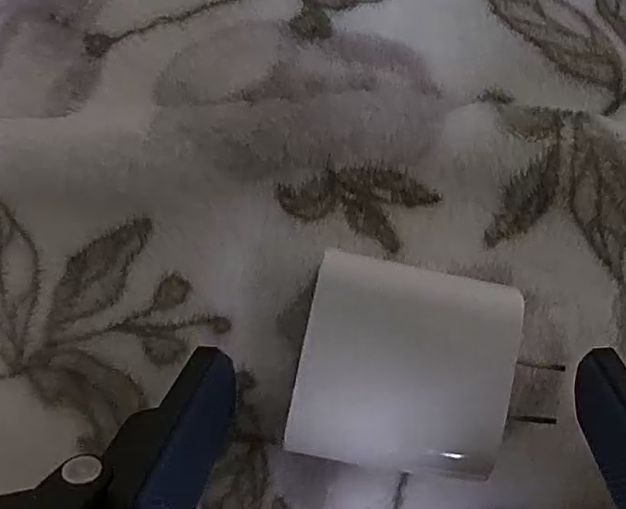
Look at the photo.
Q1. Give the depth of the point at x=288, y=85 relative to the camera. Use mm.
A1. Approximately 141 millimeters.

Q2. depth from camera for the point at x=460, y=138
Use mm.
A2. Close to 133 millimeters.

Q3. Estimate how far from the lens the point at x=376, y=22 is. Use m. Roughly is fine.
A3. Roughly 0.14 meters from the viewpoint.

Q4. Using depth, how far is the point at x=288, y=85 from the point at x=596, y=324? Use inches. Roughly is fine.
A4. Roughly 4 inches.

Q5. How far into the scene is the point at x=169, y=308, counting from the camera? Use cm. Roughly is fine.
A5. The depth is 13 centimeters.

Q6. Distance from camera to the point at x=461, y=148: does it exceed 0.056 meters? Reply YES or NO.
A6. YES

